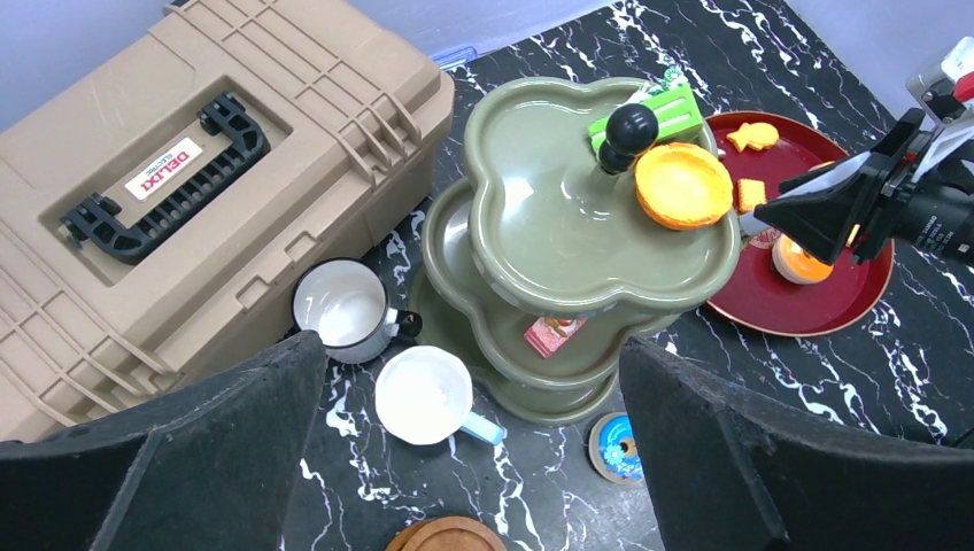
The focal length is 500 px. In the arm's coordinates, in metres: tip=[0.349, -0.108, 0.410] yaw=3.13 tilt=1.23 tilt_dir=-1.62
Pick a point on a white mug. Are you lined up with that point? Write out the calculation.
White mug: at (424, 385)
Spot straight below the gripper: (445, 417)
Gap right in the image ≈ -0.019 m
Gap up in the image ≈ 0.027 m
Image right, in the arm's axes = (cos(yaw), sin(yaw)) = (cos(3.13), sin(3.13)) = (-1.000, 0.012)
Image up, in the arm's axes = (-sin(yaw), cos(yaw)) = (-0.012, -1.000)
Move = gap right × image right + gap up × image up = -0.019 × (-1.000, 0.012) + 0.027 × (-0.012, -1.000) = (0.019, -0.027) m
Target = tip + move = (0.349, -0.108) + (0.019, -0.027) = (0.368, -0.135) m
Length of the move = √(0.019² + (-0.027)²) = 0.033 m
Lined up (within 0.02 m)? 0.033 ≥ 0.02, so no
